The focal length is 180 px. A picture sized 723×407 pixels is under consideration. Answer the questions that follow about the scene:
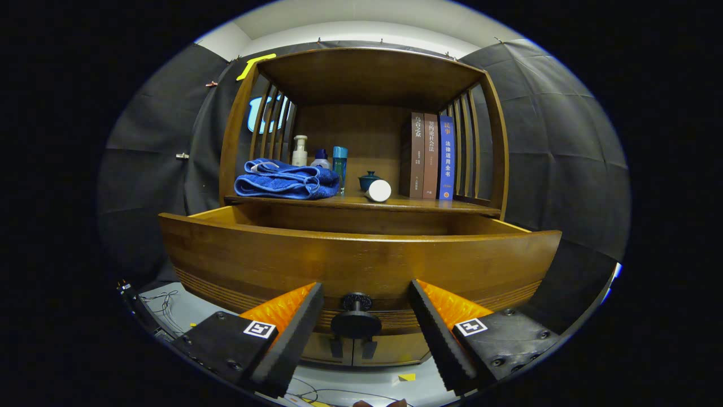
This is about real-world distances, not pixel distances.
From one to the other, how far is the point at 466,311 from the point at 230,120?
1.467 ft

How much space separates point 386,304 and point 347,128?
0.613 m

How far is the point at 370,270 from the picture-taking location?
0.137 metres

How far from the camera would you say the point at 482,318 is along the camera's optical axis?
2.46 inches

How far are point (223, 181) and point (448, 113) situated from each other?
645 millimetres

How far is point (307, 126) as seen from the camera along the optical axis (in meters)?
0.573

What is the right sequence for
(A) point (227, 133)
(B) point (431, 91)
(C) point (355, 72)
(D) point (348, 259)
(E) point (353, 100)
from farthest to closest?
(E) point (353, 100) → (B) point (431, 91) → (C) point (355, 72) → (A) point (227, 133) → (D) point (348, 259)

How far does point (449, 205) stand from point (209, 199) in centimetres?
127.7

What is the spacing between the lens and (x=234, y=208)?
0.901ft

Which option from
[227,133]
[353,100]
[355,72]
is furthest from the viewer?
[353,100]

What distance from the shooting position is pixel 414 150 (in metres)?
0.442

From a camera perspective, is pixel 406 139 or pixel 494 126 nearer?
pixel 494 126

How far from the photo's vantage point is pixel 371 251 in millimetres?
135

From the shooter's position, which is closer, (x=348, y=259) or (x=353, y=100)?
(x=348, y=259)

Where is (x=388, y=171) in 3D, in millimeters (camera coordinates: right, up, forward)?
(77, 152, 609)

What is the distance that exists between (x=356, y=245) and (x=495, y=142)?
349 mm

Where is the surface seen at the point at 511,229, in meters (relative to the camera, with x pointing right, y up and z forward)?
(0.211, -0.031, 0.207)

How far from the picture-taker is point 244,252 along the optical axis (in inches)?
5.18

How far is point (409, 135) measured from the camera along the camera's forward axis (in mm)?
462

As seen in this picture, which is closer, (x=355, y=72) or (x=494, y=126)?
(x=494, y=126)

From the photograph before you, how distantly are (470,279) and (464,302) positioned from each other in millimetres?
62

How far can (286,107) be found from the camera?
45.9cm

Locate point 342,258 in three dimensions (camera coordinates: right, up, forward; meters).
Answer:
(-0.018, -0.041, 0.135)
